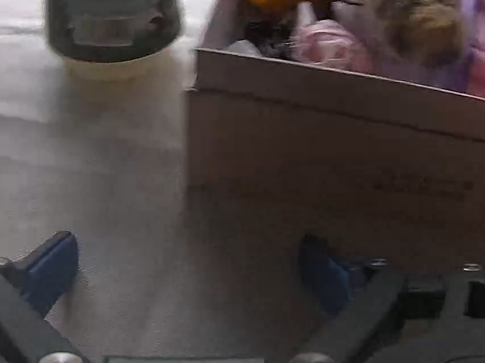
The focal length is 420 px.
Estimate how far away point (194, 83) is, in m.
0.152
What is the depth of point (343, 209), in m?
0.178
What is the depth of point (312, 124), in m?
0.149
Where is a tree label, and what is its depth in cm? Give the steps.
Position in the image: (114, 1)
Endpoints: (72, 19), (158, 10)
Span in pixels = √((158 - 72)² + (19 - 10)²) = 86 px
True span ≈ 4.7 cm
Distance from the camera = focal length · true span / span in pixels = 420 · 4.7 / 86 = 23.0 cm
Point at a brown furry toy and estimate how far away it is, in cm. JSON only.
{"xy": [404, 7], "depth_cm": 16.7}
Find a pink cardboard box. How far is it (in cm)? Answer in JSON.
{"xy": [381, 154], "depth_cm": 15.1}
